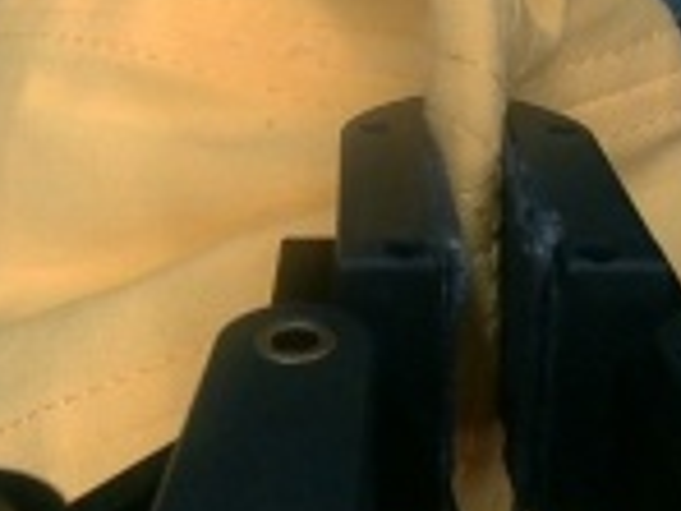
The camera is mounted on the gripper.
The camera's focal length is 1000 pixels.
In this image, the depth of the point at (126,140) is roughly 14.4 cm.
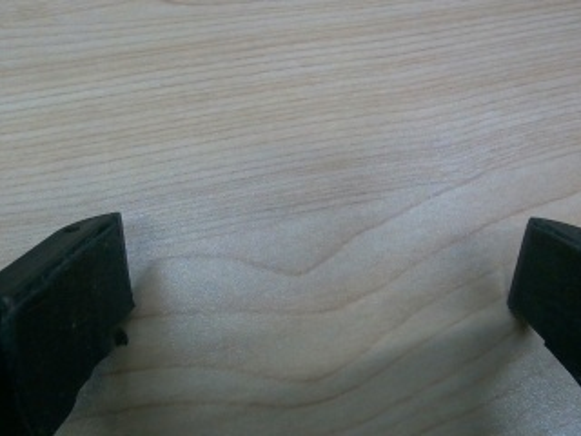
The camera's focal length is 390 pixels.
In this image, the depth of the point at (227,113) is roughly 12.3 cm.
